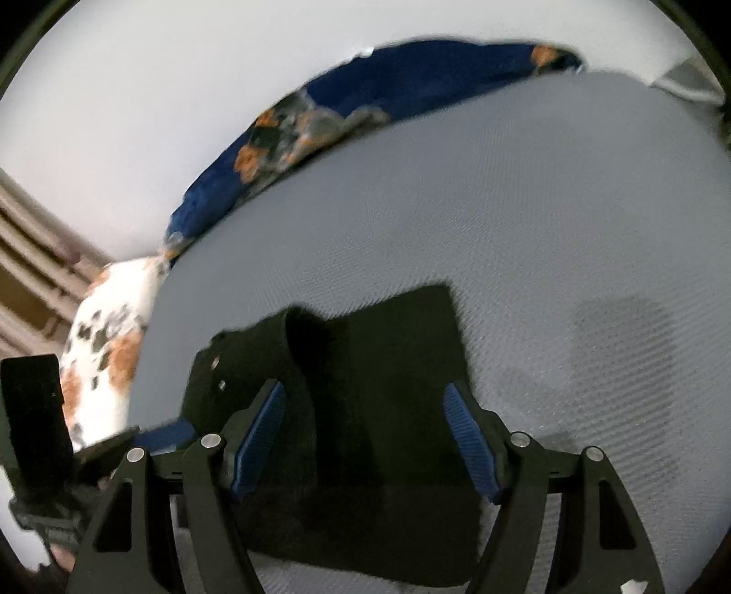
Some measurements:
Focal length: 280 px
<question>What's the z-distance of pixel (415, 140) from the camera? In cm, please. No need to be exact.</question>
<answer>32 centimeters</answer>
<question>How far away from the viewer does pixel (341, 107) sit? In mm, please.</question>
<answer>347 millimeters</answer>
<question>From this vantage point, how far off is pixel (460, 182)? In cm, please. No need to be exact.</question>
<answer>25 centimeters</answer>
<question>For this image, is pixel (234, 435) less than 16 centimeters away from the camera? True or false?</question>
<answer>true</answer>
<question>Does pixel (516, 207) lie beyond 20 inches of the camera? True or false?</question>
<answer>false</answer>
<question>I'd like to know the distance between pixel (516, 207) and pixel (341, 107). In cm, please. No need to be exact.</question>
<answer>31 centimeters</answer>
